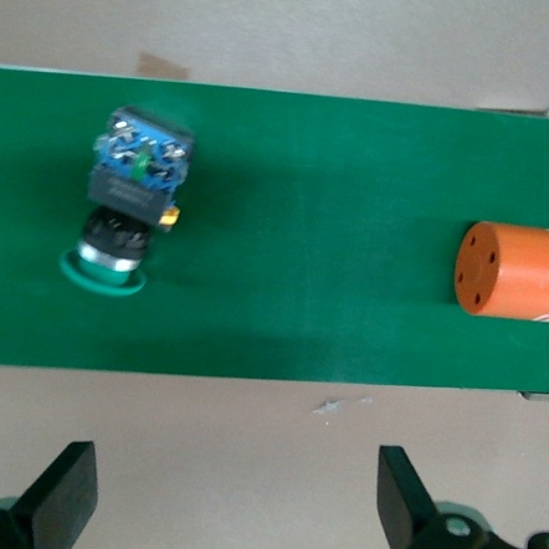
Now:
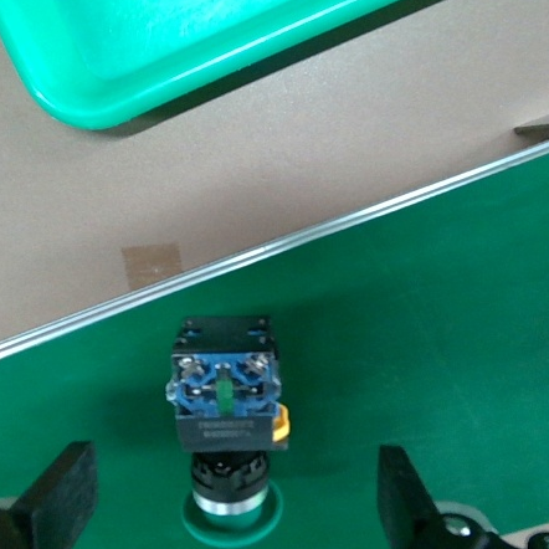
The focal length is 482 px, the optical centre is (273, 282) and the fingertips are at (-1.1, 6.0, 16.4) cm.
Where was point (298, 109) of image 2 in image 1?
[338, 10]
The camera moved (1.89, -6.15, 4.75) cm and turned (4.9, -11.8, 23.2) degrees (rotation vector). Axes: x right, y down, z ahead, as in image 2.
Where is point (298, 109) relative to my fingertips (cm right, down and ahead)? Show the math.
Same point in image 1: (338, 10)
Lens distortion: small
With the camera's turn undone = (338, 10) rotated by (-4.9, 11.8, -23.2) degrees = (330, 32)
Parallax in y = 32 - 109 = -77 px
Pixels from centre = 32 - 282 = -250 px
Depth = (focal length × move down - pixels from centre × move ahead) / parallax = (482 × (-6.15) - (-250) × 4.75) / (-77) = (-2964.3 - (-1187.5)) / (-77) = -1776.8 / (-77) = 23.1 cm
Right of the camera = (x - centre x) × depth / focal length = (298 - 273) × 23.1 / 482 = 1.2 cm
Down from the camera = (y - centre y) × depth / focal length = (109 - 282) × 23.1 / 482 = -8.3 cm
Offset = (right, down, depth) - fingertips = (1.2, -8.3, 23.1) - (-1.1, 6.0, 16.4) = (2.3, -14.3, 6.7) cm
If I closed now, would that point be between the fingertips? no
